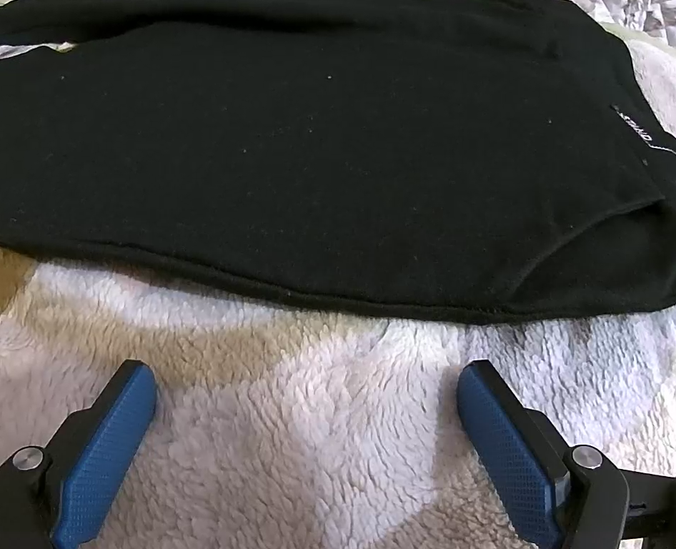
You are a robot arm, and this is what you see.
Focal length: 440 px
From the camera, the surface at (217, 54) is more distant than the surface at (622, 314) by 8.4 cm.
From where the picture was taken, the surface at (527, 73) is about 21.7 cm away.
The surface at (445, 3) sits 27.4 cm from the camera.
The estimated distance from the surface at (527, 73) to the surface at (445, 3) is 10.6 cm.
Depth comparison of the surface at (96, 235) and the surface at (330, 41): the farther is the surface at (330, 41).
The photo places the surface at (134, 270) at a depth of 13.2 cm.
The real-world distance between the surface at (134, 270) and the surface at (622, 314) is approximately 16.6 cm.
